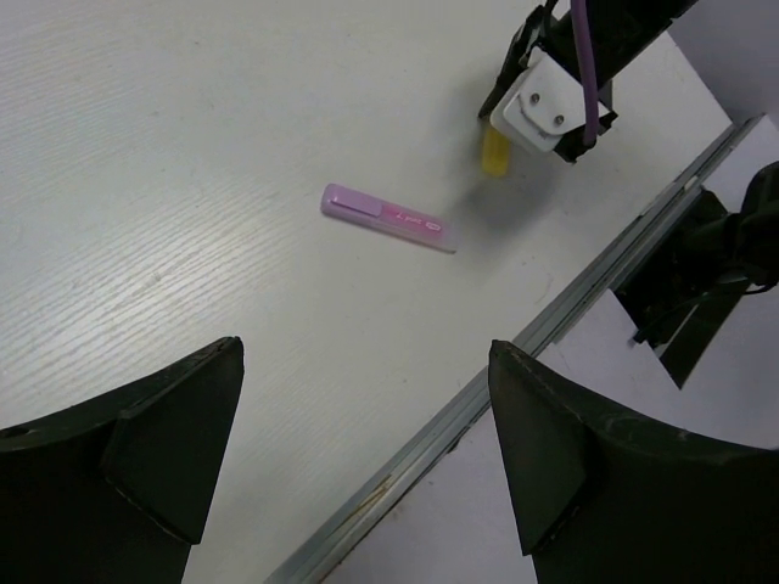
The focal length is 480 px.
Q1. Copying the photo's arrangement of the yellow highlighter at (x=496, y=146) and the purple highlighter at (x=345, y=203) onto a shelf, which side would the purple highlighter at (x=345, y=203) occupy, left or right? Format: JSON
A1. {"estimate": "left"}

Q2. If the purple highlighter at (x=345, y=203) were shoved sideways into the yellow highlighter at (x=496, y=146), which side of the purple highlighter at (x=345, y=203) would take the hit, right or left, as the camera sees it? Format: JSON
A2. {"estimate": "right"}

